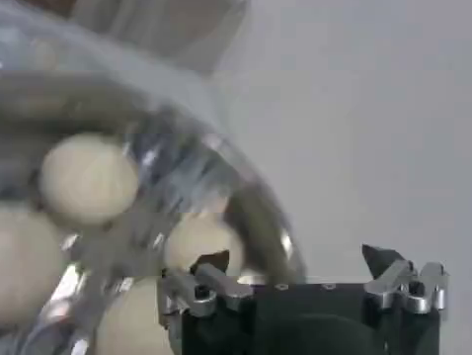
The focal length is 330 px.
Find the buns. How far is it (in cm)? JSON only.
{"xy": [89, 177], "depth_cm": 25.4}
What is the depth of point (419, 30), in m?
0.45
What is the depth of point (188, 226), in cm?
31.0
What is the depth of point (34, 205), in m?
0.25
